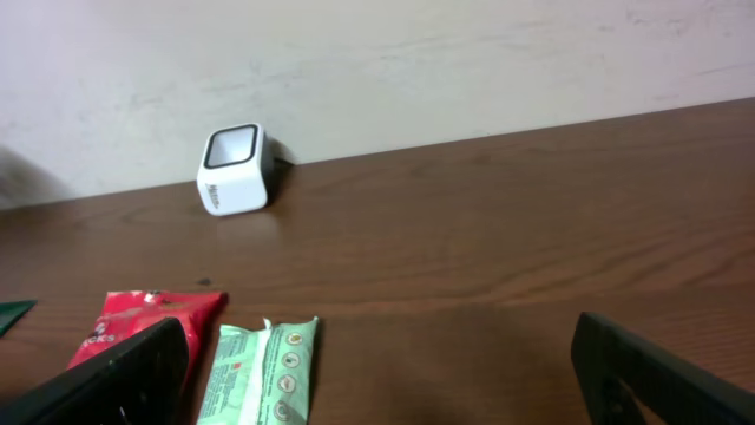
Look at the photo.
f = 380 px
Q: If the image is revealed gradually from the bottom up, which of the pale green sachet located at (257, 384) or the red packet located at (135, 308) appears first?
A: the pale green sachet
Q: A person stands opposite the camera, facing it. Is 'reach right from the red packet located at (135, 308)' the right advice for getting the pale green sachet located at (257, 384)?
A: no
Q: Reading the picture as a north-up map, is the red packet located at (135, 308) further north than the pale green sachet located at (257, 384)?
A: yes
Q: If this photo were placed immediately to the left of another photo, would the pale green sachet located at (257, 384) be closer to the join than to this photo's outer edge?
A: no
